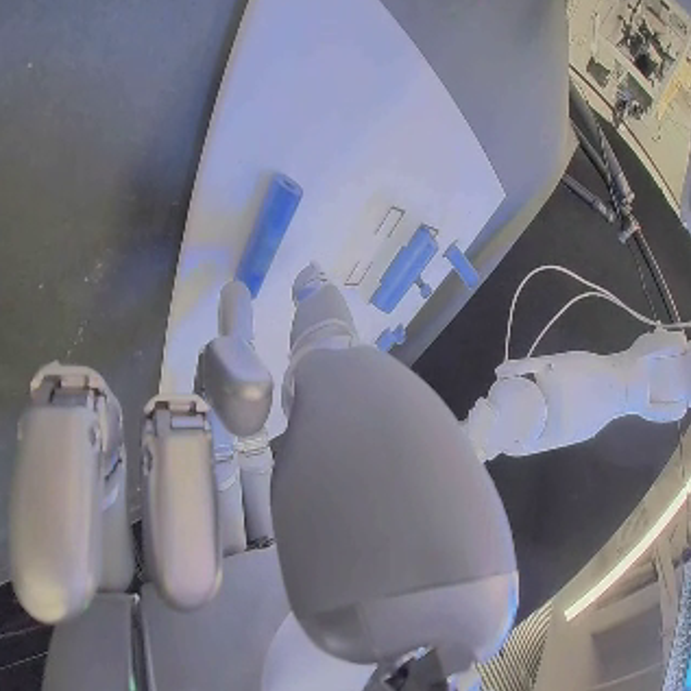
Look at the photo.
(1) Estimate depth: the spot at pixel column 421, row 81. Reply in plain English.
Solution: Roughly 5.2 inches.
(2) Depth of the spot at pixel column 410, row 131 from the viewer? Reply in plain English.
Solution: It's roughly 6.1 inches from the lens.
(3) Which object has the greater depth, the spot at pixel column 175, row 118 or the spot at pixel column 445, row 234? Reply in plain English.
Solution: Farther: the spot at pixel column 445, row 234
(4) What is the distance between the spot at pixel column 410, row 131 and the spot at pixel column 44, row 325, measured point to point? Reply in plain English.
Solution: I get 7.9 inches.
